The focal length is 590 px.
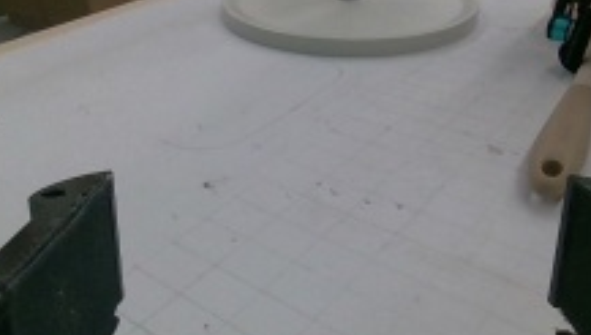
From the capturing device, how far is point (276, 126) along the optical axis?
1.073 feet

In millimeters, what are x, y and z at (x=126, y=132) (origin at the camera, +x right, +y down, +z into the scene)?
(-94, -19, 325)

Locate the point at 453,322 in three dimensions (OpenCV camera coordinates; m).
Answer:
(0.054, 0.054, 0.204)

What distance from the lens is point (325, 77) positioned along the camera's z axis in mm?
384

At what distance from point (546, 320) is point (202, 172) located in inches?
6.44

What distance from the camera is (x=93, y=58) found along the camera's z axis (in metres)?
0.42

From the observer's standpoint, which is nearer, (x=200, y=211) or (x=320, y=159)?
(x=200, y=211)

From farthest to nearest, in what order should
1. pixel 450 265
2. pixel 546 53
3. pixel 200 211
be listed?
1. pixel 546 53
2. pixel 200 211
3. pixel 450 265

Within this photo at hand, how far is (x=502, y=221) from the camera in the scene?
0.25 metres

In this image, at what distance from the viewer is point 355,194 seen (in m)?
0.27

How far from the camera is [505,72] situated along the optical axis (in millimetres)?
390

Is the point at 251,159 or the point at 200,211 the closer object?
the point at 200,211

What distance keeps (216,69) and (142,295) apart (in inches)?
8.42

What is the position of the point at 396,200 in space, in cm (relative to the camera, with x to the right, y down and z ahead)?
(4.5, 1.5, 26.7)

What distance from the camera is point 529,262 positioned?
23.0 centimetres

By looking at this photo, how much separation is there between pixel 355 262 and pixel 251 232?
1.81 inches

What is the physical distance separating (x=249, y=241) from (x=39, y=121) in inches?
6.66

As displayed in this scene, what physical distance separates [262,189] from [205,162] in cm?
3.9

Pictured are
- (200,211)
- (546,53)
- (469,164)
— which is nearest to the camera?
(200,211)

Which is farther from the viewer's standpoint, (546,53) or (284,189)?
(546,53)

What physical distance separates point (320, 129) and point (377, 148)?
0.116 ft

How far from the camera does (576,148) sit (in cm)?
27.4

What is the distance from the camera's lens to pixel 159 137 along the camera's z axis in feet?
1.04
